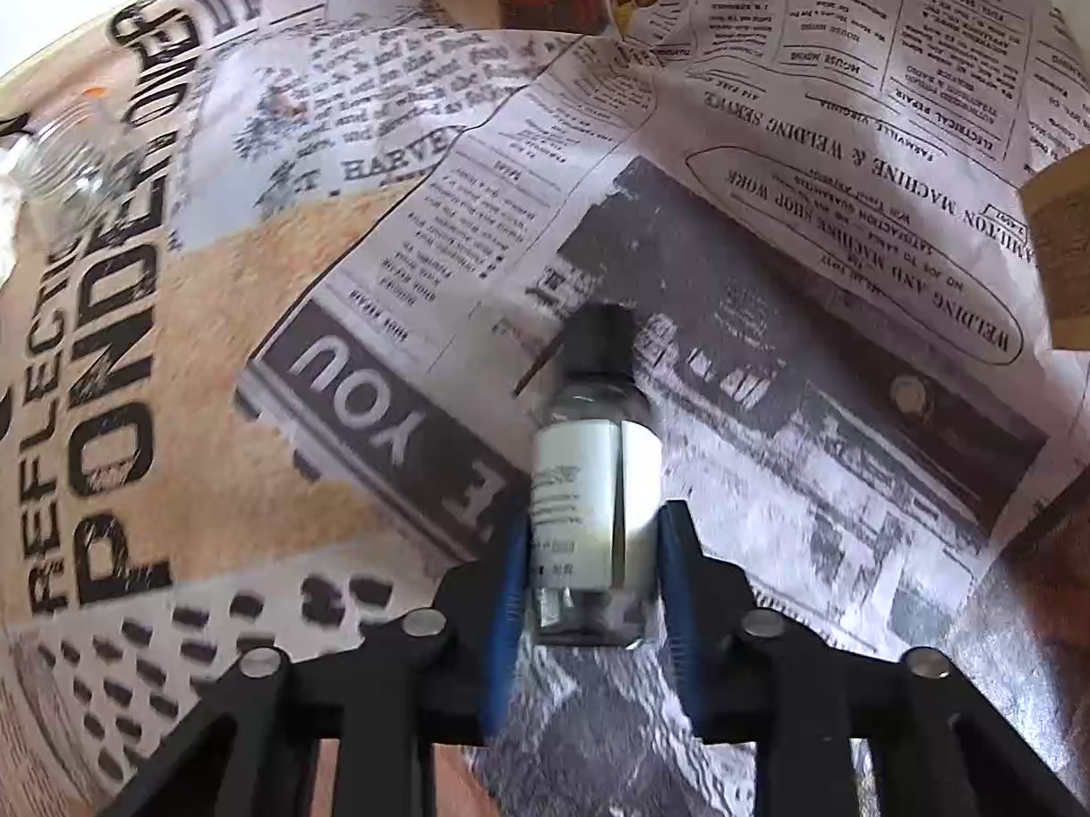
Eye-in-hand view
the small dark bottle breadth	26 millimetres
